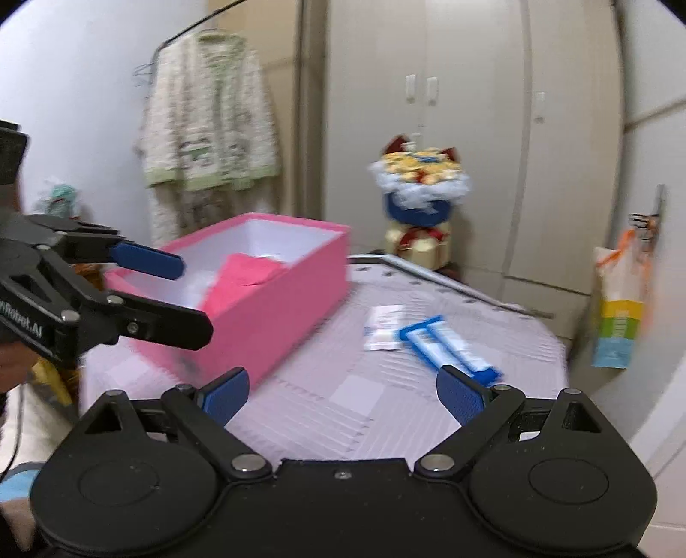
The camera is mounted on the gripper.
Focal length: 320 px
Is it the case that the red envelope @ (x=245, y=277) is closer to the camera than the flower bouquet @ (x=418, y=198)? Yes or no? Yes
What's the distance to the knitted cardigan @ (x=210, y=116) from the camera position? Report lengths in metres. Approx. 0.962 metres
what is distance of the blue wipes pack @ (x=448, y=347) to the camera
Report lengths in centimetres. Approx. 37.2 centimetres
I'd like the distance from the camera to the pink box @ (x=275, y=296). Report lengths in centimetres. Approx. 32.9 centimetres
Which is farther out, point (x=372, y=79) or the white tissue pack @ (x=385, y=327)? Point (x=372, y=79)
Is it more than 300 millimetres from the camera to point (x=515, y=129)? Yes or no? Yes
